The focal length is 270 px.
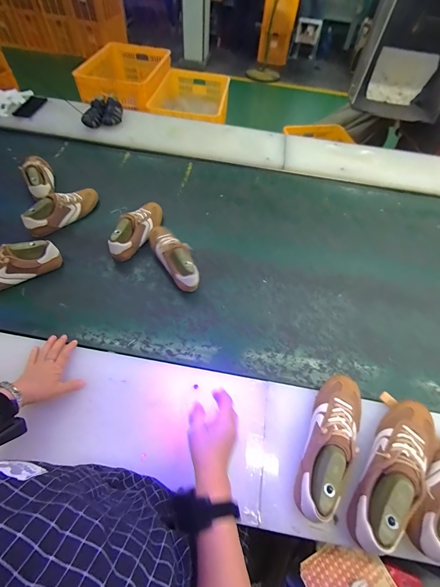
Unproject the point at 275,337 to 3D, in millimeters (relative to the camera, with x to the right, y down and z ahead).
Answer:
(144, 115, 705)

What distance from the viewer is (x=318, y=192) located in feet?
3.42

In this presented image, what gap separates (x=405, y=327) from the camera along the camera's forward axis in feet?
2.48

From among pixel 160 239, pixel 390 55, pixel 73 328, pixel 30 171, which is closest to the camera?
pixel 73 328

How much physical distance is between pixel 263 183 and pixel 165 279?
0.57 m

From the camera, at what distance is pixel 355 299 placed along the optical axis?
2.613 feet

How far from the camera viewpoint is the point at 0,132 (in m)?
1.18

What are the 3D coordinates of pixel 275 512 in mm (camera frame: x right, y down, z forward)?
(94, 375, 466)

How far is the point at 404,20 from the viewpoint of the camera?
1.16 meters

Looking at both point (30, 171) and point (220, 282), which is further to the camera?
point (30, 171)

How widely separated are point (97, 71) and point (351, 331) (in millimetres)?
1881

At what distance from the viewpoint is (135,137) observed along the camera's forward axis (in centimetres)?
112.2

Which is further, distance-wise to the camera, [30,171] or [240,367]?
[30,171]

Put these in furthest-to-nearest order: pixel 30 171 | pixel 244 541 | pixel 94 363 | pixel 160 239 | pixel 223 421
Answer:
pixel 30 171 > pixel 160 239 > pixel 94 363 > pixel 244 541 > pixel 223 421

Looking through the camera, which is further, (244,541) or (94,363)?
(94,363)

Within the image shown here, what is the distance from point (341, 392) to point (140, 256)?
63.9cm

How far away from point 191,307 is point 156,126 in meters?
0.82

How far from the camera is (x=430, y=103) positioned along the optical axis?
1.43 m

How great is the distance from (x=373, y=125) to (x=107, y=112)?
1.70 meters

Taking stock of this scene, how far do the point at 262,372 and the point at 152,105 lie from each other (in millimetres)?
1753

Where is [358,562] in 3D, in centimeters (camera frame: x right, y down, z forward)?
(32.2, 62.4, 63.1)

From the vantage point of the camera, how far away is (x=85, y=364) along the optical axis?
58.1cm

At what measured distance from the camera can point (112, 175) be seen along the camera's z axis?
3.639 feet
